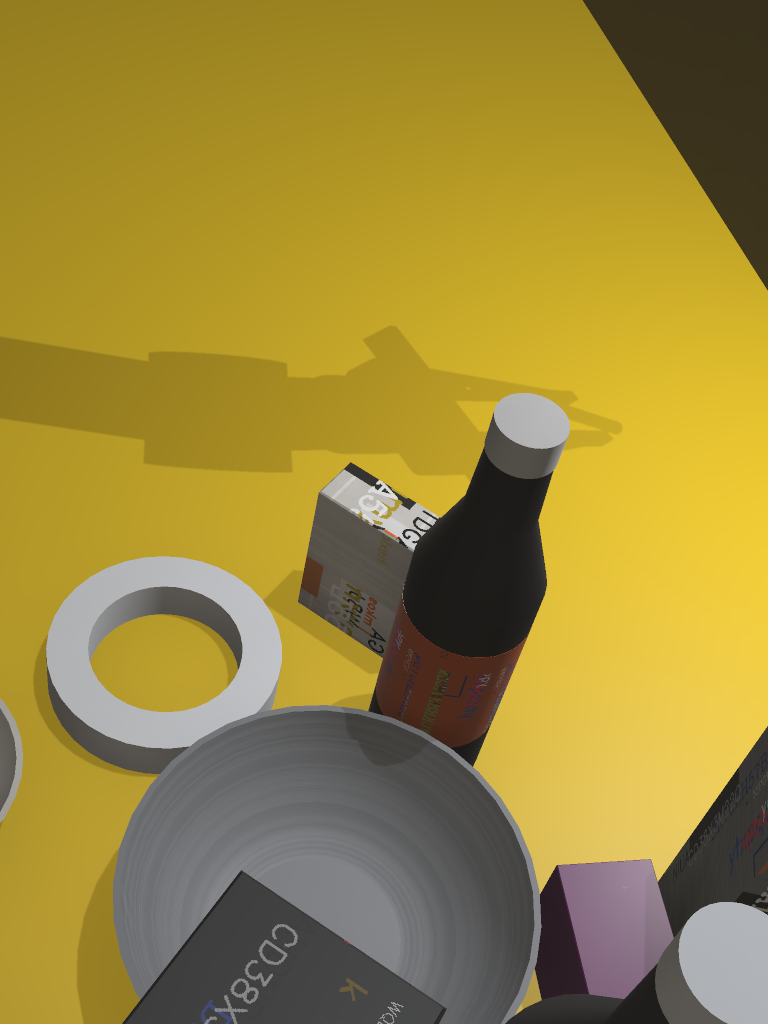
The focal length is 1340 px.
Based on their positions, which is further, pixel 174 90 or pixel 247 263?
pixel 174 90

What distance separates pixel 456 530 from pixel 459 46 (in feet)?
2.368

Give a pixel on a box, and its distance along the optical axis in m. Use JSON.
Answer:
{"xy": [361, 555], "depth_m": 0.670}

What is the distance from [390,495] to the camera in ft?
2.182

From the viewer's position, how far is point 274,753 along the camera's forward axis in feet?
2.045

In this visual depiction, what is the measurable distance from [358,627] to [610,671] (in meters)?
0.142

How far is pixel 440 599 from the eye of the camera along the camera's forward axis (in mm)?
562

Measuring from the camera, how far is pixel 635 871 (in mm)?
586

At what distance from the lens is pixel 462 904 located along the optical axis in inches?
23.87

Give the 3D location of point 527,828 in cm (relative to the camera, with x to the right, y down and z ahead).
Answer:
(7.1, 15.6, 65.9)

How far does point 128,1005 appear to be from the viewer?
571 millimetres

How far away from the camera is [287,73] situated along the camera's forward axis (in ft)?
3.522

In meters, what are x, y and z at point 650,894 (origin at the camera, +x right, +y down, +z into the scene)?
(0.116, 0.166, 0.580)

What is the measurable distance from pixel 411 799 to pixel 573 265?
0.479 m

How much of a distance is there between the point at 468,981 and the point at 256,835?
118 millimetres

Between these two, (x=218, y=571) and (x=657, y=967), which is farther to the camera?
(x=218, y=571)

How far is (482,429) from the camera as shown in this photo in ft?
2.756

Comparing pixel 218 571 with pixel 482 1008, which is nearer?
pixel 482 1008
